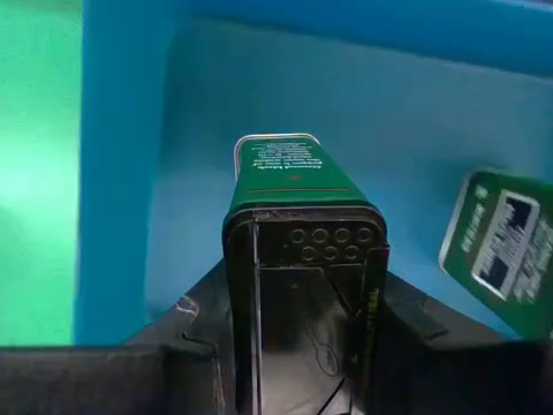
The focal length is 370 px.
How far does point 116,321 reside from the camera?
18.0cm

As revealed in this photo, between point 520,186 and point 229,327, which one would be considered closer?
point 229,327

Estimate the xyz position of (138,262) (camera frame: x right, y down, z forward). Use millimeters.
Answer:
(-74, 29, 199)

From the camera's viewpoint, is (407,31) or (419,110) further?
(419,110)

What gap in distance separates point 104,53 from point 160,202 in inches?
3.47

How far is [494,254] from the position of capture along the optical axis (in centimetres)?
17.0

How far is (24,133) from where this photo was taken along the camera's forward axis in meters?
0.19

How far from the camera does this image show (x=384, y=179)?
204mm

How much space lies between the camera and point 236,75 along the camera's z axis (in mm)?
187

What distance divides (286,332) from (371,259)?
0.02 metres

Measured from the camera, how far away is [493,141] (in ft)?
0.66

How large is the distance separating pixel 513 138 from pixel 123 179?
0.20 m

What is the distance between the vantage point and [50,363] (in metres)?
0.03

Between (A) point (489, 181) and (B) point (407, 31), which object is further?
(A) point (489, 181)

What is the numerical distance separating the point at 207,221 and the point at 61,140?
0.09 metres

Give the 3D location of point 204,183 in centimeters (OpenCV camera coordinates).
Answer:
(-3.9, -1.3, 20.0)

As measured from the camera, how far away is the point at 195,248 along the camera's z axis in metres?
0.21
